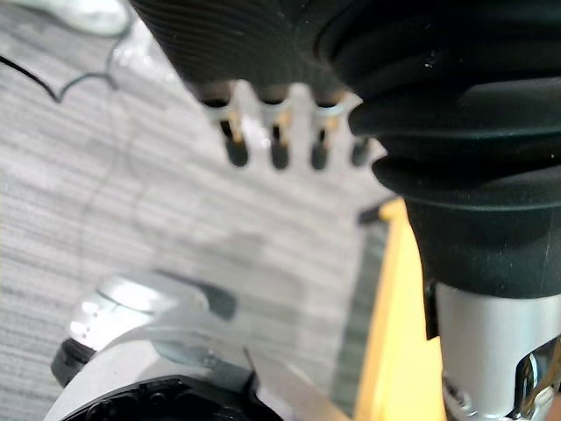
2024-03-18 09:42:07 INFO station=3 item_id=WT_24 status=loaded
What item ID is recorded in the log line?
The item ID recorded is WT_24.
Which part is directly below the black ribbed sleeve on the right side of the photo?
A silver metallic cylindrical part is directly below the black ribbed sleeve.
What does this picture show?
It shows a close-up, downward view of black and silver robot parts above a grey streaked floor, with a yellow object at the lower right and a cable at the upper left.
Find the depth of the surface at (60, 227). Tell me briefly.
47.3cm, roughly.
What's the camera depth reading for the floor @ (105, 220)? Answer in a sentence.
The camera is 50.3cm from the floor @ (105, 220).
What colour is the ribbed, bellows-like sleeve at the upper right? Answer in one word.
Black
